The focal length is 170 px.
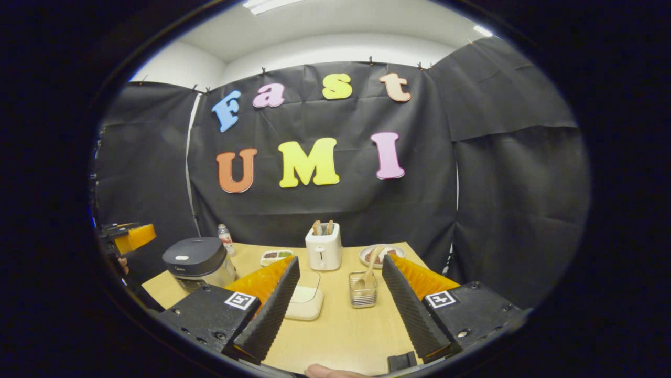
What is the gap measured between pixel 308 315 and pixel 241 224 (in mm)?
842

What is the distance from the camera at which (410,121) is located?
0.885 metres

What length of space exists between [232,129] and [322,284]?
1161 mm

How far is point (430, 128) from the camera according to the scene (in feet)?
2.934

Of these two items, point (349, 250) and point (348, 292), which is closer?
point (348, 292)

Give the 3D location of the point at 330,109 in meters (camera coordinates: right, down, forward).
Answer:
(-0.046, -0.587, 0.947)

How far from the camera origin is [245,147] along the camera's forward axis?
0.948 meters

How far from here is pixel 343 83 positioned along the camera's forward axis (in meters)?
0.943

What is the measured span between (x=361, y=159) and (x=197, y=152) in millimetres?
1172

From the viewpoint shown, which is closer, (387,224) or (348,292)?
(348,292)

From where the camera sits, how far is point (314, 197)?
3.166 ft

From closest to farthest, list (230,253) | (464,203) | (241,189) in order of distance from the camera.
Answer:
1. (230,253)
2. (464,203)
3. (241,189)

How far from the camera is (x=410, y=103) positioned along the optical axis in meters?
0.892

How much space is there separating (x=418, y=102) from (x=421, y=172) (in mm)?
543

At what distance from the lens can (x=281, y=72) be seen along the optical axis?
0.923m

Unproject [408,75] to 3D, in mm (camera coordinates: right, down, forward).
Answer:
(523, -982, 892)

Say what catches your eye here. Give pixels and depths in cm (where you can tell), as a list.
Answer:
- sectioned dish [277,256]
- small bottle [225,239]: 67.8 cm
- rice cooker [196,260]
- white toaster [323,249]: 60.3 cm
- wooden spoon [369,270]: 43.3 cm
- wire chopstick holder [363,294]

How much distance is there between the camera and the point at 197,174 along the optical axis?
89.9 centimetres
